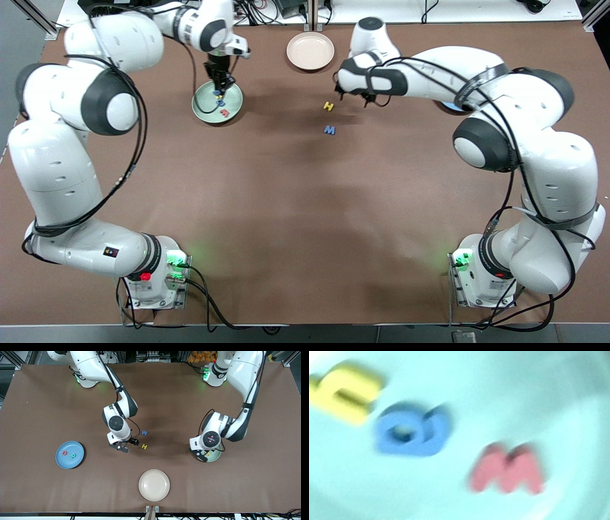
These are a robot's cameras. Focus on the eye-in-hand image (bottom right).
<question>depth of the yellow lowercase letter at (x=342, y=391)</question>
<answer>22.1 centimetres</answer>
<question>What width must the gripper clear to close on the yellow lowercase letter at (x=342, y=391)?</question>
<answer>2.8 centimetres</answer>
